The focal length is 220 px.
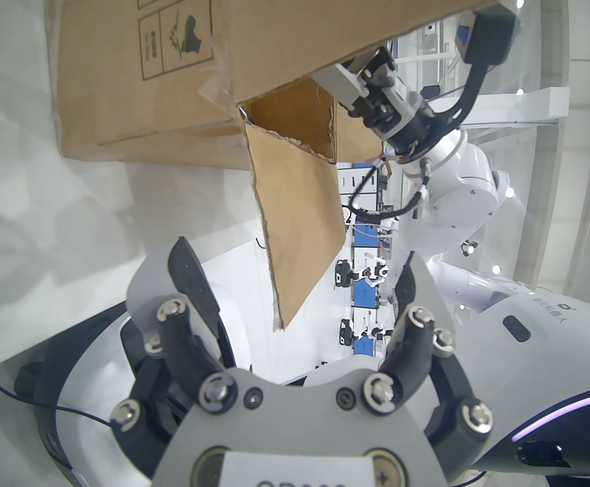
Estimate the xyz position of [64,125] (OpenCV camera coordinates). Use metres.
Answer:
(-0.168, -0.084, 0.143)

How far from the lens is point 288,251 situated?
0.487ft

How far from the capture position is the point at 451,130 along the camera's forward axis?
214mm

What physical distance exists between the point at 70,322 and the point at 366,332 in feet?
21.881

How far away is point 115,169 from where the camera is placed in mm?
195

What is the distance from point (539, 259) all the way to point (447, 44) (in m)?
4.834

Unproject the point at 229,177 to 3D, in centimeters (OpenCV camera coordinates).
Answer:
(-11.7, -10.9, 36.0)

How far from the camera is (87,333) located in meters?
0.460

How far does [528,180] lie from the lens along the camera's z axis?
4.036 metres

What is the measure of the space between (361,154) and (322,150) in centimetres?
9.3

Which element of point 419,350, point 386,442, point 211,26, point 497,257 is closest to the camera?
point 386,442

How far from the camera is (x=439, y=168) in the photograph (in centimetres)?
24.1

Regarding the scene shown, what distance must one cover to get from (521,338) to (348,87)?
0.452m

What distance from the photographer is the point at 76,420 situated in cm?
37.0

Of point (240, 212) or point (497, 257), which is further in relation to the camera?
point (497, 257)

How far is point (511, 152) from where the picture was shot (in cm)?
430.2

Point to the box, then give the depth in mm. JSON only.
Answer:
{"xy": [138, 69], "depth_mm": 113}

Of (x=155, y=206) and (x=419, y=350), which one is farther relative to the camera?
(x=155, y=206)
